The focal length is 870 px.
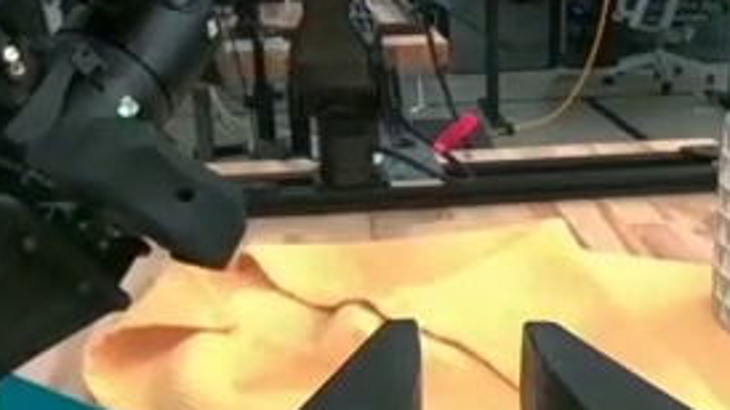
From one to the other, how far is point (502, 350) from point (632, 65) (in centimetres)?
471.1

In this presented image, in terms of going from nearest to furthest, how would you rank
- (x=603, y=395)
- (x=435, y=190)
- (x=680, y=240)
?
(x=603, y=395), (x=680, y=240), (x=435, y=190)

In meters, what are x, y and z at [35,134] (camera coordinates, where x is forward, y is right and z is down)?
(0.289, -0.107, -0.023)

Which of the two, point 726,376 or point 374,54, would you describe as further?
point 374,54

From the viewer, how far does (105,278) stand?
0.950 ft

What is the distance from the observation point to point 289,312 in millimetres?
554

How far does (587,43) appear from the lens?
4.718 m

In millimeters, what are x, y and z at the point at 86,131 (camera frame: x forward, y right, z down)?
(255, -80, -21)

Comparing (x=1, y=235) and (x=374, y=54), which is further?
(x=374, y=54)

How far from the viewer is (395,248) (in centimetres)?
63.4

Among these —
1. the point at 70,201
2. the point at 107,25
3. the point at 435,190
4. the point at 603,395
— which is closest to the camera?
the point at 603,395

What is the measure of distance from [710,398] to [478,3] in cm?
440.4

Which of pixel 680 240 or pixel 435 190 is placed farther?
pixel 435 190

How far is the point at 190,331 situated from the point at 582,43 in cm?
450.0

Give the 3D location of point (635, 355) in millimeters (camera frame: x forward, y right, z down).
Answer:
(457, 145, 80)

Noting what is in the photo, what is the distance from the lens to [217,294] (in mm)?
578

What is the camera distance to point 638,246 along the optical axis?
2.162 ft

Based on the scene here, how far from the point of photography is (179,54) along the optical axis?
34.2 cm

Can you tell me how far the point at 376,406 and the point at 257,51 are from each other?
172.1cm

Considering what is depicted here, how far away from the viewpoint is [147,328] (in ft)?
1.688

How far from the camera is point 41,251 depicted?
27.8 cm

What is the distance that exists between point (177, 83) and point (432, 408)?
20.2 centimetres

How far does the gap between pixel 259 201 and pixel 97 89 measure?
0.455 m
